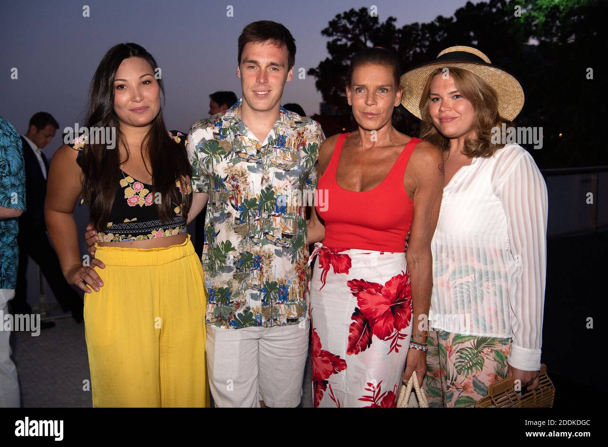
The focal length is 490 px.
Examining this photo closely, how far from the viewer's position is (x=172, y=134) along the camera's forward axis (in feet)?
7.22

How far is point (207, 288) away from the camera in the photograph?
6.80 ft

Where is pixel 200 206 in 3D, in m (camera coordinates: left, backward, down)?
(0.48, -2.29, -0.08)

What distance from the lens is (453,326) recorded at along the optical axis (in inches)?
75.6

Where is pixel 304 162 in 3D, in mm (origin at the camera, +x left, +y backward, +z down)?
(-1, -2106, -263)

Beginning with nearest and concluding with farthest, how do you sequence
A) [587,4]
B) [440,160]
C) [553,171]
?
1. [440,160]
2. [553,171]
3. [587,4]

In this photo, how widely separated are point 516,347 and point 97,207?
169cm

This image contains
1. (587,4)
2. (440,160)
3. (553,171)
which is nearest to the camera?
(440,160)

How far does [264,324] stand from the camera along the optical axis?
80.3 inches

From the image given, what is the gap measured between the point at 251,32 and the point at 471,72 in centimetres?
93

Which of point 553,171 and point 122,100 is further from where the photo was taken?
point 553,171

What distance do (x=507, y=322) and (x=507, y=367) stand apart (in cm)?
18

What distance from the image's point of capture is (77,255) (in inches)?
82.2

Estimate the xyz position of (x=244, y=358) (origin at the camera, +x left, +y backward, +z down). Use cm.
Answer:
(25, -206, 56)

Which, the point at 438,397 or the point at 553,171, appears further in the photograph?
the point at 553,171

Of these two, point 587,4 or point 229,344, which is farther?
point 587,4

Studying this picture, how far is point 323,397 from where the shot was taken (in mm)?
2053

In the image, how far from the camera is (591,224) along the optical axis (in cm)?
806

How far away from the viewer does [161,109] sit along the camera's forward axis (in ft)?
6.93

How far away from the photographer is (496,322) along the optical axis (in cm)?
187

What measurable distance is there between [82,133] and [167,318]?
0.82 meters

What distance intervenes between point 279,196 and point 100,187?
71 centimetres
